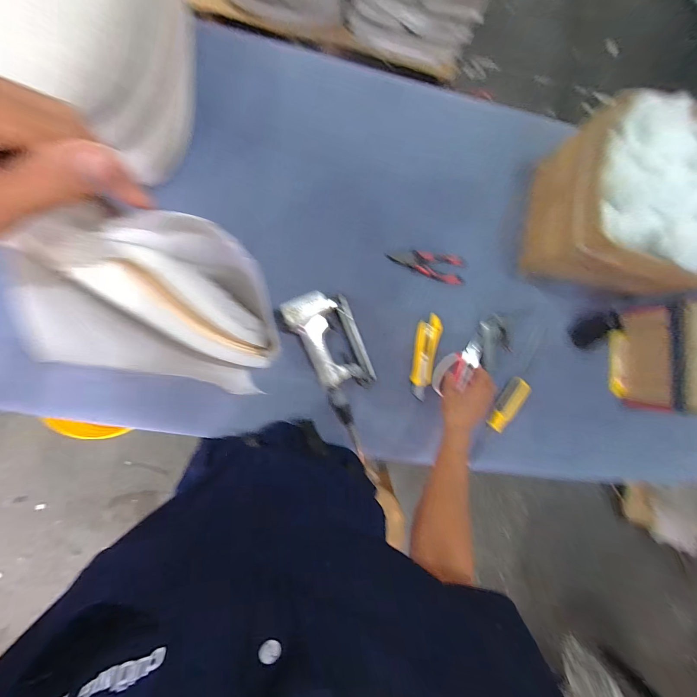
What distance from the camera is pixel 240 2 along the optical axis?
1.153 m

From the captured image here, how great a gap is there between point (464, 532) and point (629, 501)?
1453mm

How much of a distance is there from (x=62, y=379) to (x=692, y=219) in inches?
43.06

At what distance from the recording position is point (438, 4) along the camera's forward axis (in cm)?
112.2

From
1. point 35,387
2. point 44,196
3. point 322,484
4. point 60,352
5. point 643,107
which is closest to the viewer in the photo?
point 44,196

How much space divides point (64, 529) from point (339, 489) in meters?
1.429

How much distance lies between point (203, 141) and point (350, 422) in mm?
590

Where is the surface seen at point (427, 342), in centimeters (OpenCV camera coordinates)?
(15.6, -1.2, 63.9)

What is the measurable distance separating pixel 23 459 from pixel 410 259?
1.573 m

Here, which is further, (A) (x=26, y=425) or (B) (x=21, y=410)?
(A) (x=26, y=425)

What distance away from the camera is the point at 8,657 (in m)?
0.194

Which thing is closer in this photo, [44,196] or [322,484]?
[44,196]

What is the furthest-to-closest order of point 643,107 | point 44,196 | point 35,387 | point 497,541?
1. point 497,541
2. point 35,387
3. point 643,107
4. point 44,196

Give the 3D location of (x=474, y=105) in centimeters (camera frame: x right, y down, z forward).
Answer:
(26.7, -51.4, 68.5)

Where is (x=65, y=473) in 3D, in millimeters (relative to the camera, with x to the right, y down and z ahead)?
(-1092, 481, 1249)

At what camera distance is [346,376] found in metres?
0.610

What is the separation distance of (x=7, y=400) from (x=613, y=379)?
1155 millimetres

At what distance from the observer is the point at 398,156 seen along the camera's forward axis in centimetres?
71.1

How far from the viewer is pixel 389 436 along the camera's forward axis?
68.5 cm

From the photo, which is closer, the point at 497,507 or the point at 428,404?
the point at 428,404

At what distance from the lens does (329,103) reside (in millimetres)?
690

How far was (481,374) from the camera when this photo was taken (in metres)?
0.623

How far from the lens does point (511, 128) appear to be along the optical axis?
66.2cm
